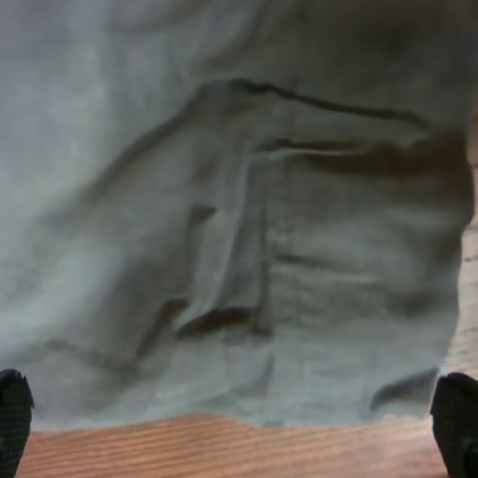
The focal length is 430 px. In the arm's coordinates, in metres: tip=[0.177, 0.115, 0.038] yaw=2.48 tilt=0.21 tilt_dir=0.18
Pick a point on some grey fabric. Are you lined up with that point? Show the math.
Grey fabric: pixel (142, 191)
Going straight down, the gripper lands at: (253, 262)
Gap right in the picture: about -0.033 m
Gap up in the picture: about 0.023 m
Picture right, in the arm's axes = (cos(yaw), sin(yaw)) = (cos(2.48), sin(2.48)) = (-0.789, 0.614)
Picture up, in the arm's axes = (-sin(yaw), cos(yaw)) = (-0.614, -0.789)
Move = gap right * picture right + gap up * picture up = -0.033 * (-0.789, 0.614) + 0.023 * (-0.614, -0.789) = (0.012, -0.038) m
Goal = tip + move = (0.177, 0.115) + (0.012, -0.038) = (0.189, 0.077) m
Distance to move = sqrt(0.012^2 + (-0.038)^2) = 0.040 m
Lined up (within 0.02 m)? 0.040 >= 0.02, so no
